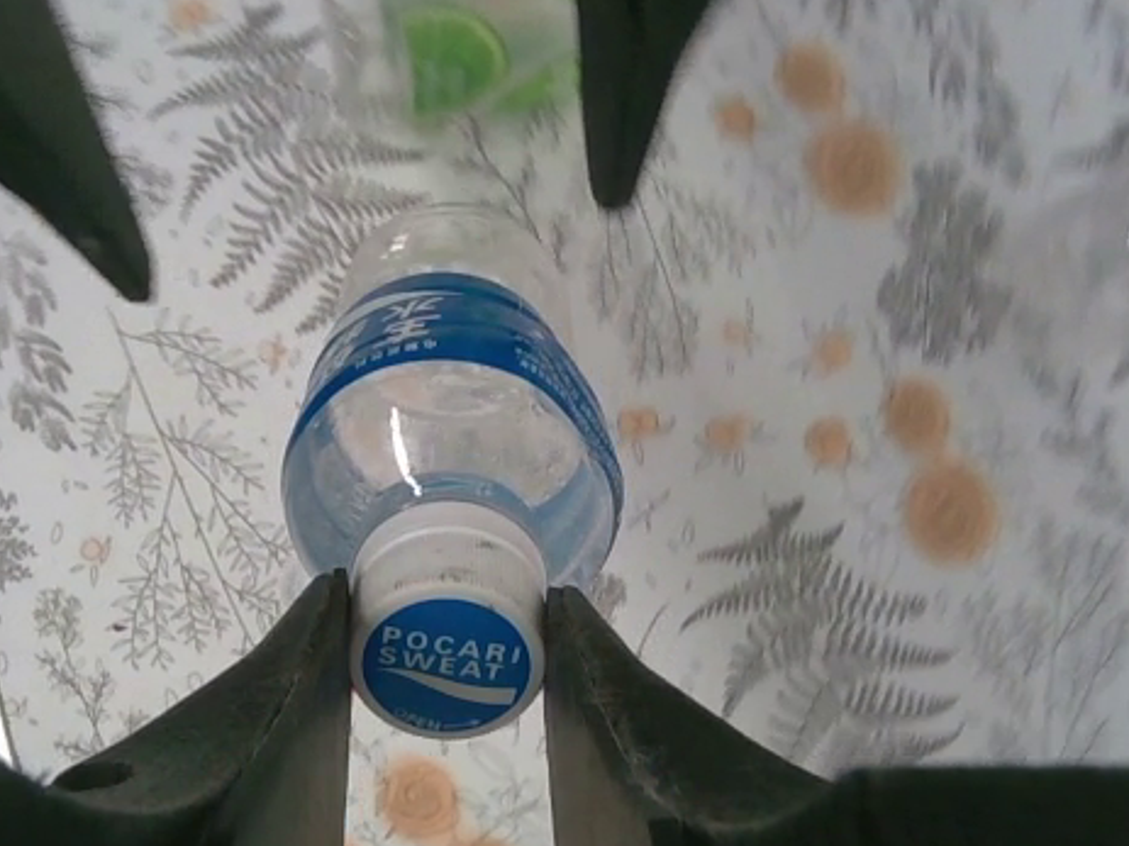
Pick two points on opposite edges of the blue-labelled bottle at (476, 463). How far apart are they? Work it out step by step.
Physical size ≈ 6.0 cm
Endpoints: (288, 522), (604, 424)
Size in the image = √((604 − 288)² + (522 − 424)²) = 331 px
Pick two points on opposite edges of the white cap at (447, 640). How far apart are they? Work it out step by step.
Physical size ≈ 3.5 cm
Endpoints: (447, 503), (447, 737)
Size in the image = 737 − 503 = 234 px
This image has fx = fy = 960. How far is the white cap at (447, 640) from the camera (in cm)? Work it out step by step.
Depth = focal length × physical size / size in the image = 960 × 3.5 / 234 = 14.4 cm
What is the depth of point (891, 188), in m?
0.397
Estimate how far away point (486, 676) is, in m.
0.138
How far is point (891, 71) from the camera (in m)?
0.403
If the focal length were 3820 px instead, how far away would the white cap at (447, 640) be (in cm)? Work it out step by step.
Depth = focal length × physical size / size in the image = 3820 × 3.5 / 234 = 57.1 cm
